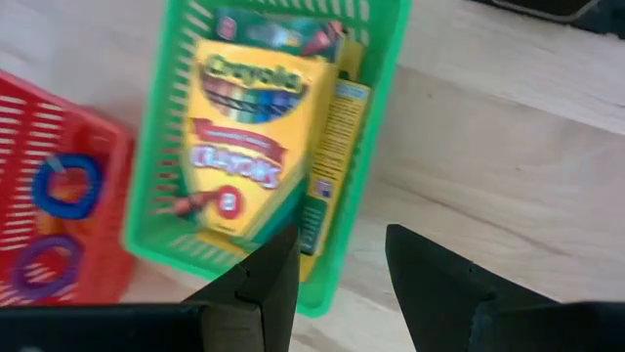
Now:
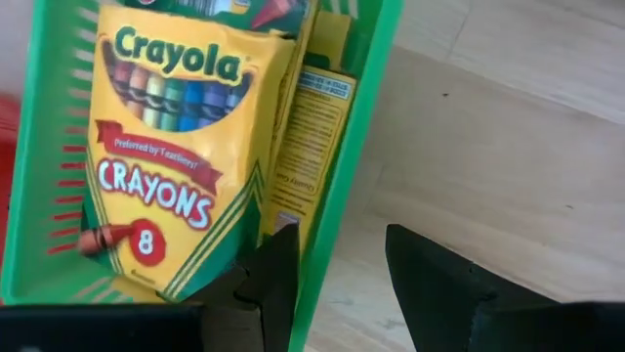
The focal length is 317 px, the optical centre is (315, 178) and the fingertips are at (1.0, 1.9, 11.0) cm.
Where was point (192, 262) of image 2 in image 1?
[265, 213]
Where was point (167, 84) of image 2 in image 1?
[247, 92]
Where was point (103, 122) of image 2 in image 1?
[196, 119]
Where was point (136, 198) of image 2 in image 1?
[221, 170]
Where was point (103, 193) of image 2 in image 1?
[194, 169]
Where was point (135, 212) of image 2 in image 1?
[220, 181]
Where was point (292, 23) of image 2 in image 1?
[331, 52]
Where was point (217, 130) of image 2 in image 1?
[283, 122]
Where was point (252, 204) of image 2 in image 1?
[307, 173]
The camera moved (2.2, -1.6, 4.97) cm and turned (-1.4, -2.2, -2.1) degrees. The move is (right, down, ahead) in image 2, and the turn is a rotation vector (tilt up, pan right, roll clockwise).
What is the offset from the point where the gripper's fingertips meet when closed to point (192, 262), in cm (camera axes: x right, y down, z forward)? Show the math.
Match in image 1: (265, 213)
Lens distortion: small
With the camera's turn undone = (265, 213) rotated by (1.4, 2.2, 2.1) degrees = (276, 203)
Parallax in x = 276 - 192 = 84 px
Pixels from centre = 276 - 315 = -39 px
Depth = (focal length * move right - pixels from centre * move ahead) / parallax = (317 * 2.2 - (-39) * 4.97) / 84 = (697.4 - (-193.83)) / 84 = 891.23 / 84 = 10.6 cm
Right of the camera = (x - centre x) * depth / focal length = (192 - 315) * 10.6 / 317 = -4.1 cm
Down from the camera = (y - centre y) * depth / focal length = (262 - 178) * 10.6 / 317 = 2.8 cm
Offset = (right, down, depth) - fingertips = (-4.1, 2.8, 10.6) - (1.0, 1.9, 11.0) = (-5.1, 0.9, -0.4) cm
Between the fingers? no
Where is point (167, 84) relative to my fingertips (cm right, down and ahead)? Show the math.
Match in image 1: (247, 92)
Lens distortion: small
With the camera's turn undone = (247, 92) rotated by (1.4, 2.2, 2.1) degrees = (263, 82)
Parallax in x = 263 - 167 = 96 px
Pixels from centre = 263 - 315 = -52 px
Depth = (focal length * move right - pixels from centre * move ahead) / parallax = (317 * 2.2 - (-52) * 4.97) / 96 = (697.4 - (-258.44)) / 96 = 955.84 / 96 = 10.0 cm
Right of the camera = (x - centre x) * depth / focal length = (167 - 315) * 10.0 / 317 = -4.7 cm
Down from the camera = (y - centre y) * depth / focal length = (84 - 178) * 10.0 / 317 = -3.0 cm
Offset = (right, down, depth) - fingertips = (-4.7, -3.0, 10.0) - (1.0, 1.9, 11.0) = (-5.7, -4.9, -1.0) cm
Between the fingers? no
